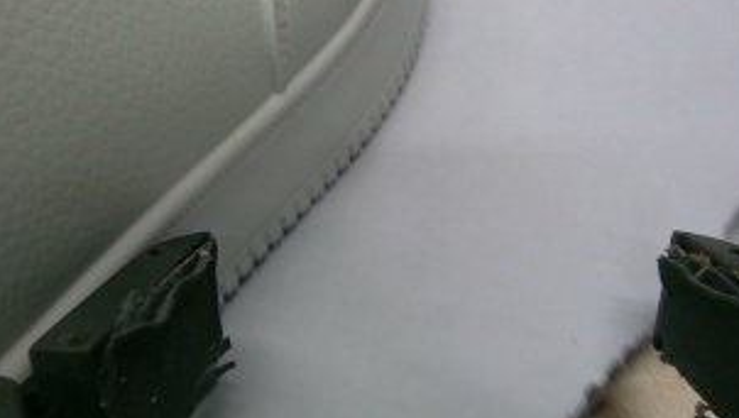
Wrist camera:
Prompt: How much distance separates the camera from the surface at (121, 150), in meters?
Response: 0.086m.

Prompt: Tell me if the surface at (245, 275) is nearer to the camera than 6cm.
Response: Nope.

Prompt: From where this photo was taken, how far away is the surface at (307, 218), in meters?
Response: 0.131m.

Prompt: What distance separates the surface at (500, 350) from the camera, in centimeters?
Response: 10.3cm.

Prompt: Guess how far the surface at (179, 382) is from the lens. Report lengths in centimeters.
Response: 7.3cm.

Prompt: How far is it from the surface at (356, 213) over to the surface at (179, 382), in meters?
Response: 0.064m.

